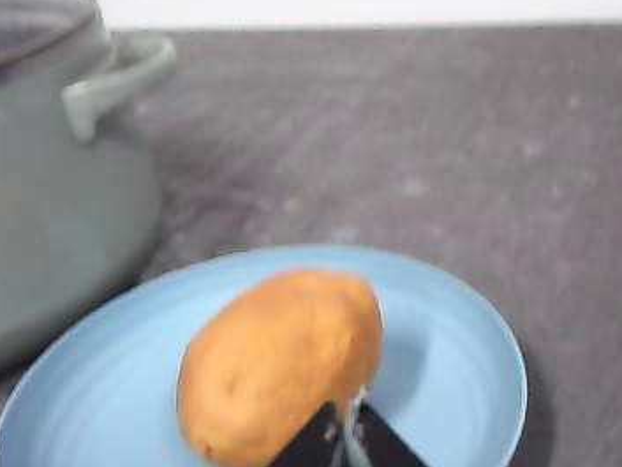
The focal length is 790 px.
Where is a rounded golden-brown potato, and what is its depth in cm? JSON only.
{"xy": [293, 342], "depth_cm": 27.7}
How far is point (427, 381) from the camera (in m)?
0.327
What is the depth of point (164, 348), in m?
0.362
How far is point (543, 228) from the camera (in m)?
0.426
